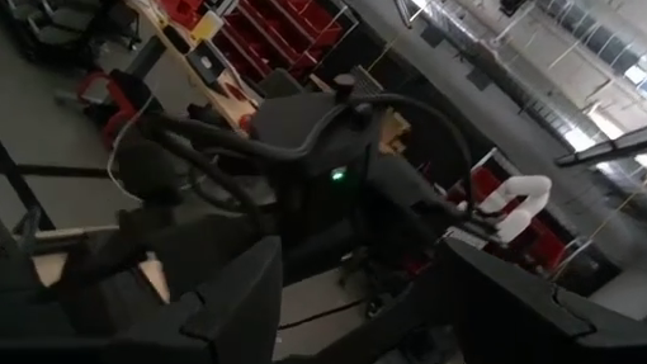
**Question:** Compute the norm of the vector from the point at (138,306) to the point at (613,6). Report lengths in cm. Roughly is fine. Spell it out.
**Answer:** three hundred fifty centimetres

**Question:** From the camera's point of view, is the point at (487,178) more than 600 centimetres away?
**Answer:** no

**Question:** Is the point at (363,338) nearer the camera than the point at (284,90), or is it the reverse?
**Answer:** the point at (363,338)

